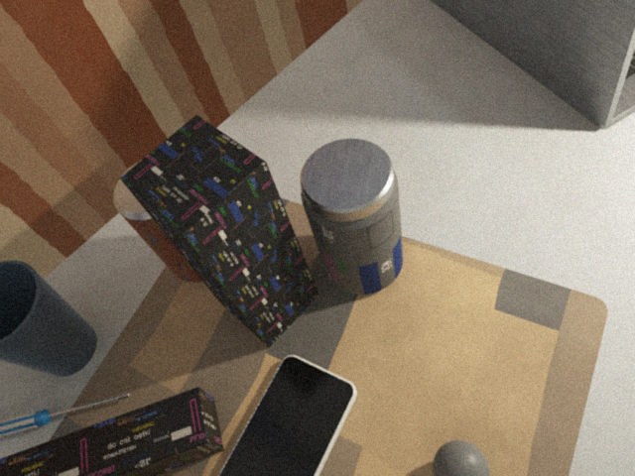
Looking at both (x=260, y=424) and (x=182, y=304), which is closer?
(x=260, y=424)

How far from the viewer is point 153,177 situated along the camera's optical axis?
0.329m

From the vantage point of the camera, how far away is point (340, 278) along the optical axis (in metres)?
0.454

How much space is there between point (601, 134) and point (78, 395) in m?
0.566

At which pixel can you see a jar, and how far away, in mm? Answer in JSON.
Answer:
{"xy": [354, 213], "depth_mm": 366}

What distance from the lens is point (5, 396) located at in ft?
1.601

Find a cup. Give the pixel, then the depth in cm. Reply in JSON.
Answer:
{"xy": [45, 327], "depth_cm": 42.0}

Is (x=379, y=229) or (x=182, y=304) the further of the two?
(x=182, y=304)

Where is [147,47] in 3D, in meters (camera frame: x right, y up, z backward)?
(-0.251, 0.282, -0.767)

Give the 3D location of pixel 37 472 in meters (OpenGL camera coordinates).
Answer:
(-0.219, -0.183, -0.406)

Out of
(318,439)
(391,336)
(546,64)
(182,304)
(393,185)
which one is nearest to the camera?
(393,185)

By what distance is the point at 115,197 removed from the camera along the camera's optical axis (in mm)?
429

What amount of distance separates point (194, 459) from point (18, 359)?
0.543 ft

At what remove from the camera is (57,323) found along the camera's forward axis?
1.421ft

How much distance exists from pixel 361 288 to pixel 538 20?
1.039ft

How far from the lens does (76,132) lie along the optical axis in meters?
0.755

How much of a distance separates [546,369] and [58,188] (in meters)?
0.703

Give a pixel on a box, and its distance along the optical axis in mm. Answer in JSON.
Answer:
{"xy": [227, 225], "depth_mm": 326}

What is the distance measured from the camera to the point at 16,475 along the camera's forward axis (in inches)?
16.04

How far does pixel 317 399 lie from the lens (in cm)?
42.8
